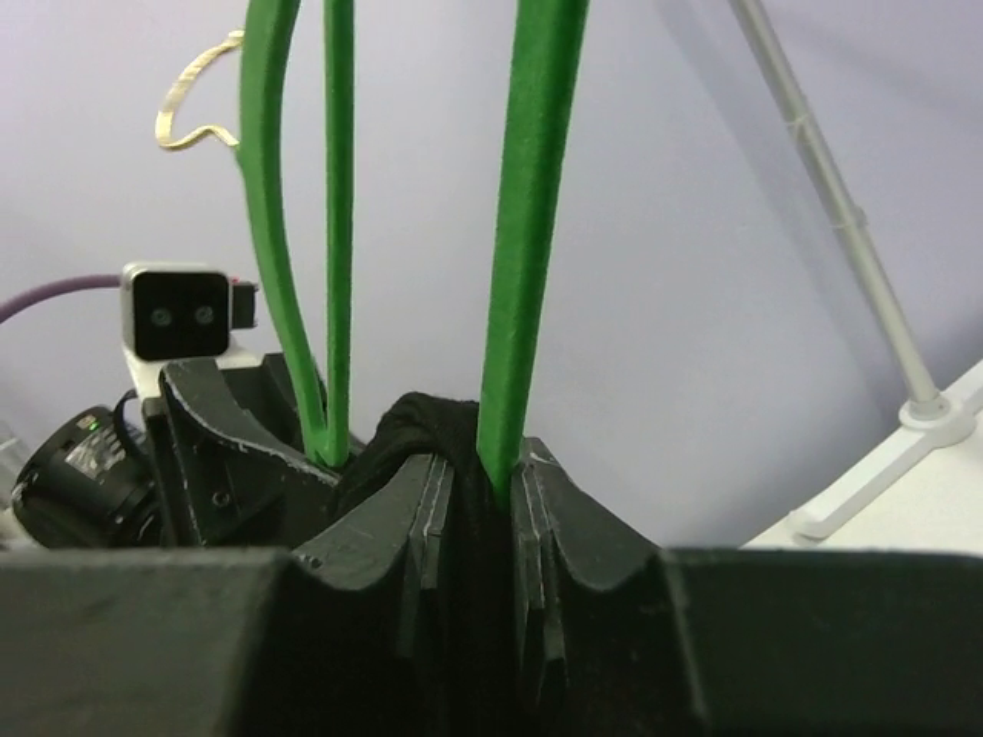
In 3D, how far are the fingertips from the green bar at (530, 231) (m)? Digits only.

0.070

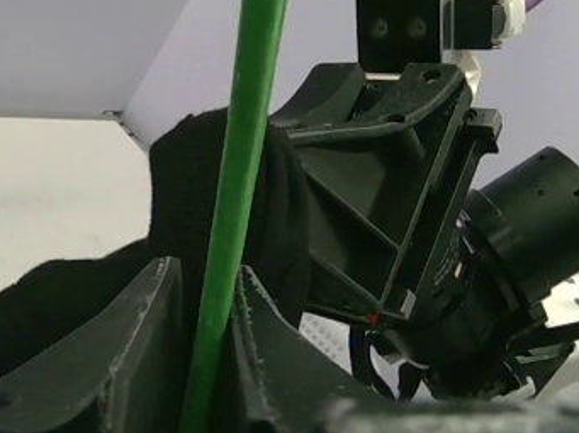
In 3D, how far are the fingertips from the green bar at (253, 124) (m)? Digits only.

0.056

